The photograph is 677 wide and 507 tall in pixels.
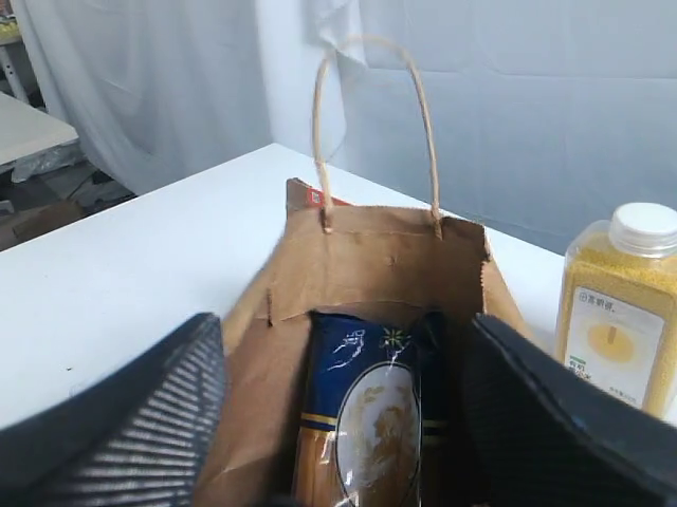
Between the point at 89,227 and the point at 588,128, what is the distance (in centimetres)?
73.8

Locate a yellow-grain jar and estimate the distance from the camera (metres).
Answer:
(619,307), 0.364 metres

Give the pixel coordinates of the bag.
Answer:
(370, 260)

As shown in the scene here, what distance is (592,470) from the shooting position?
6.4cm

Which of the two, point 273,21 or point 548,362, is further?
point 273,21

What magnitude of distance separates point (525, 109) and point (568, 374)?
789mm

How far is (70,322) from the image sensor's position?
1.948 ft

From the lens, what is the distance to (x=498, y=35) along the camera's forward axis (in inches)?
30.90

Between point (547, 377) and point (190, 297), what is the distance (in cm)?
56.2

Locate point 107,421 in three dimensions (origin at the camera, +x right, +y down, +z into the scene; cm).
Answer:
(-3.1, 2.5, 7.1)

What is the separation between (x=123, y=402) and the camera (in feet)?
0.251

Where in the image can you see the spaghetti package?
(370, 413)

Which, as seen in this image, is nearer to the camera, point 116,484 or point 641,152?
point 116,484

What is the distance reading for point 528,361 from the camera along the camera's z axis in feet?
0.302

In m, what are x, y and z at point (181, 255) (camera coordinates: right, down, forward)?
(-0.205, 0.030, 0.688)

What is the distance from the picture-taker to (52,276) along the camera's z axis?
678 millimetres

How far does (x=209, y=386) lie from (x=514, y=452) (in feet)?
0.197

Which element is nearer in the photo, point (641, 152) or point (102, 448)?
point (102, 448)

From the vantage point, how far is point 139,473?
0.244ft

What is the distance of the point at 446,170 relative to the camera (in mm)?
994
